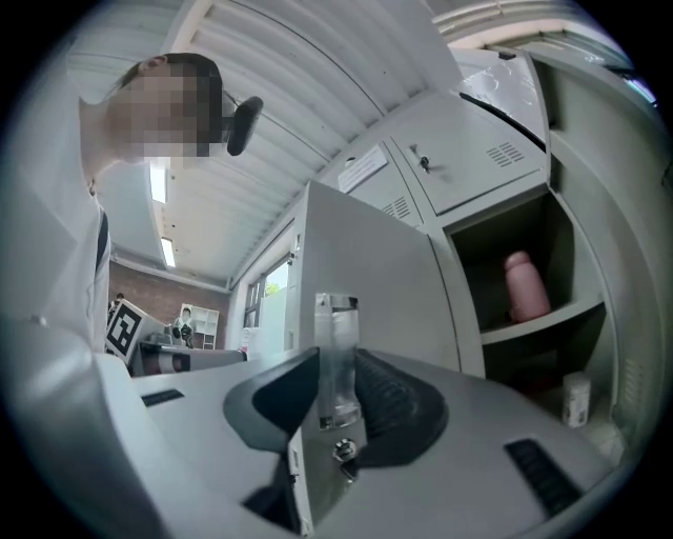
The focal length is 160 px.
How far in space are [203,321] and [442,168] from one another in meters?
5.059

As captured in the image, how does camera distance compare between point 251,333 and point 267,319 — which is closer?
point 251,333

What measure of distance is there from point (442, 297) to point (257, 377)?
275 millimetres

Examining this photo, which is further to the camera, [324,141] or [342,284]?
[324,141]

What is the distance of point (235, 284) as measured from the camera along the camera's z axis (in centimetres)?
383.5

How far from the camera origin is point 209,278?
3783 millimetres

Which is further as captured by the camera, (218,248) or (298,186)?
(218,248)

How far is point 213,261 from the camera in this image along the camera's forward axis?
313.4cm

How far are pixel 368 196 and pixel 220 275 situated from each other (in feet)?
15.590

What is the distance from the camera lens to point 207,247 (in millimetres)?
2660

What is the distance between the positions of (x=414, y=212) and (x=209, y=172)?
225.3cm

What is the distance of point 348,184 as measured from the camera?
1.811 feet

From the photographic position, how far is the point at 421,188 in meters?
0.332

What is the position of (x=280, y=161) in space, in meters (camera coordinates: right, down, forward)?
(-0.639, -1.185, 1.478)

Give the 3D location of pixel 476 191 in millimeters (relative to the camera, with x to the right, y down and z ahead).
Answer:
(273, -156, 234)

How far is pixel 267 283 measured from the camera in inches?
120.53

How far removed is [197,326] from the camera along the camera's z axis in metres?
3.129
